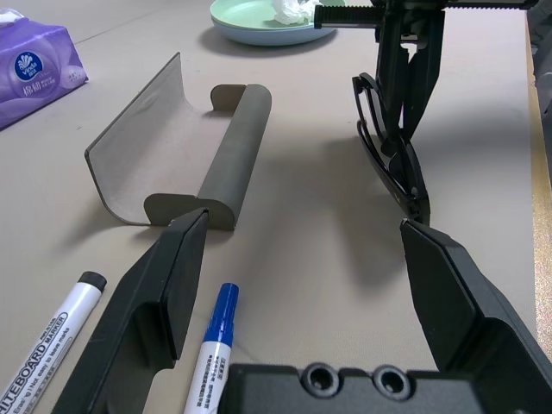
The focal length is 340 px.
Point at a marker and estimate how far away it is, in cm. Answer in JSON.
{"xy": [23, 392], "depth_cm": 14.3}
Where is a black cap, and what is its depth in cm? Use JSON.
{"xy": [90, 278], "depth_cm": 18.3}
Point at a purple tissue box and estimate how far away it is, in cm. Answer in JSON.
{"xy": [40, 66], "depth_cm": 34.2}
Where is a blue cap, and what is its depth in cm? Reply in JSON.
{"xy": [219, 331], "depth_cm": 15.9}
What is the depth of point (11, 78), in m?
0.320
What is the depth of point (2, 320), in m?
0.181
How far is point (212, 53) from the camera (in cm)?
45.0
